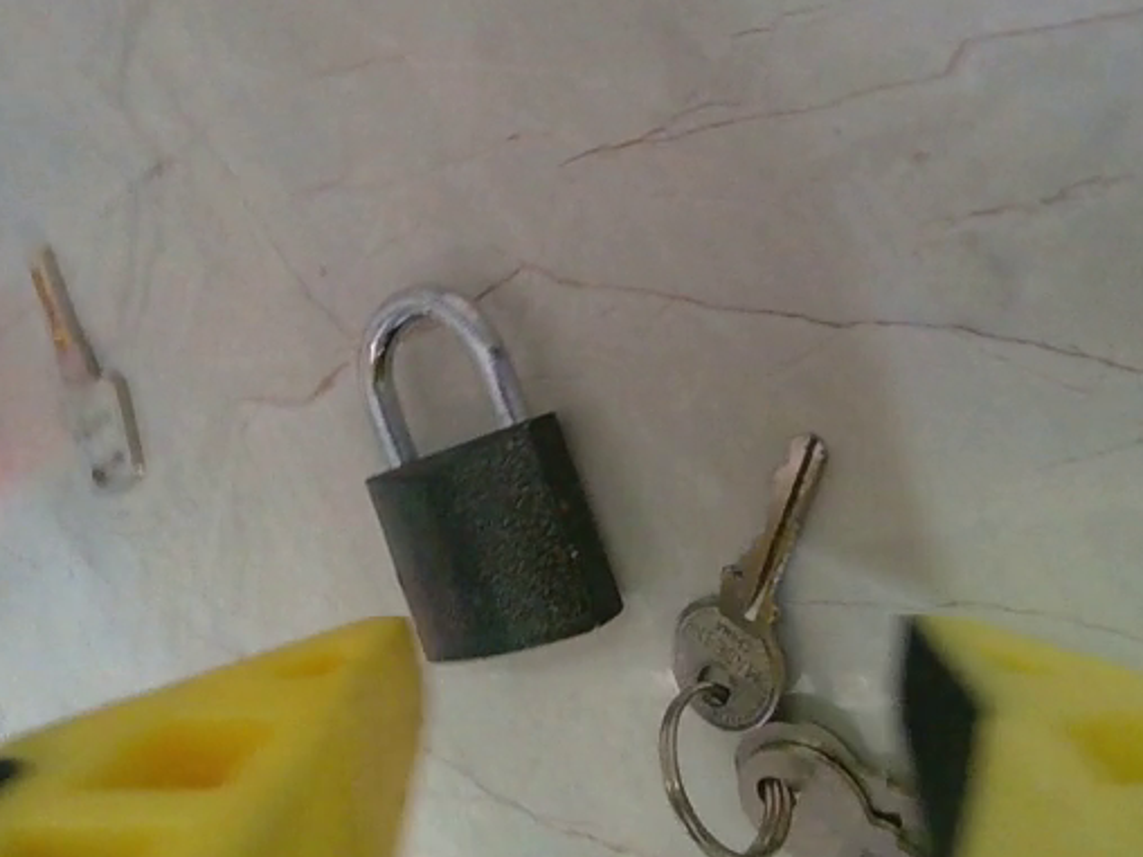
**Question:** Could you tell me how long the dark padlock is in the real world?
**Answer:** Looks like 5.3 centimetres.

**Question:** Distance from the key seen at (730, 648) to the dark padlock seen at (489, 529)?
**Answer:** ~3.4 centimetres

